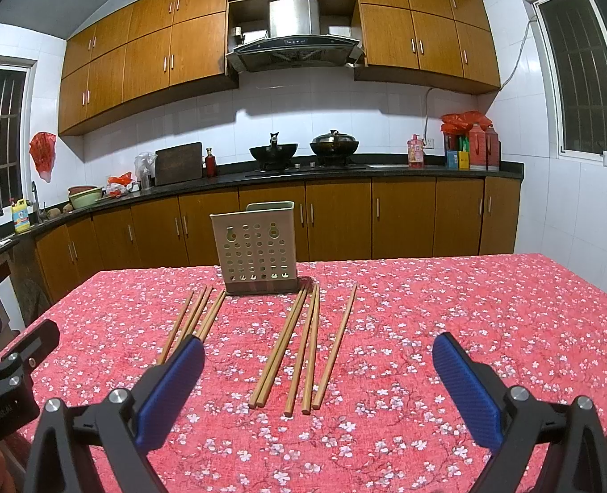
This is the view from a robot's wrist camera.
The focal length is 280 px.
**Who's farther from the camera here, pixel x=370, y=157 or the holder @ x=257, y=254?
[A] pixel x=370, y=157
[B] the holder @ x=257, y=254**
A

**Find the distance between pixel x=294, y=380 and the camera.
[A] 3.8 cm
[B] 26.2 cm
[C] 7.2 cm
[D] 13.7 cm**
B

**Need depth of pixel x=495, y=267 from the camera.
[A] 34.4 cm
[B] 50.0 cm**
B

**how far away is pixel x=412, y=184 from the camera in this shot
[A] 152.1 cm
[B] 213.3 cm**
A

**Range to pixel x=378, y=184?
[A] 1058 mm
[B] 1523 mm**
B

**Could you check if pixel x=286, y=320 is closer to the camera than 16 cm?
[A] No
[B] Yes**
A

